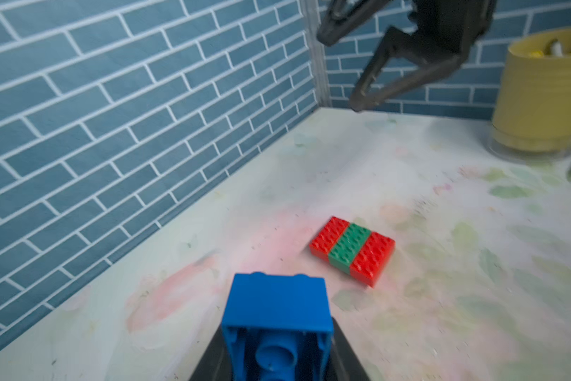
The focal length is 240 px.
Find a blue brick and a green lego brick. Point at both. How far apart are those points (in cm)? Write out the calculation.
Blue brick: at (104, 32), depth ≈ 40.9 cm
Green lego brick: at (349, 244), depth ≈ 31.3 cm
Offset in the image plane ≈ 50.5 cm
Depth offset = 40.9 − 31.3 = 9.6 cm
Distance = √(offset in the image plane² + depth offset²) = √(50.5² + 9.6²) = 51.4 cm
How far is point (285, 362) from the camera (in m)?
0.08
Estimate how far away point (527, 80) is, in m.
0.32
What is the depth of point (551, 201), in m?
0.33
